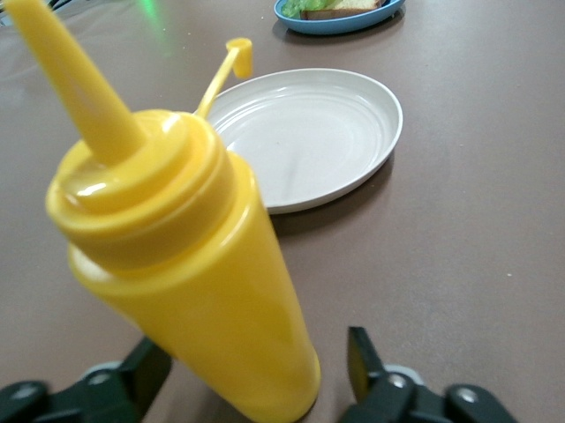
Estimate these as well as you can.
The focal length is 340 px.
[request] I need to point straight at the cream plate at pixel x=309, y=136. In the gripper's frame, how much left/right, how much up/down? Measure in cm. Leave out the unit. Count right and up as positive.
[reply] [3.5, 11.2]
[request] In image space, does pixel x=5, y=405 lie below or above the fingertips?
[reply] below
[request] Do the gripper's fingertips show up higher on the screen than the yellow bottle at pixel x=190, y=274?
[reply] no
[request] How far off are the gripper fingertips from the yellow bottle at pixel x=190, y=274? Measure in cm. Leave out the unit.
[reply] 10.3
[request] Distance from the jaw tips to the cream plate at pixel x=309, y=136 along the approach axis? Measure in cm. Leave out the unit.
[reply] 15.9
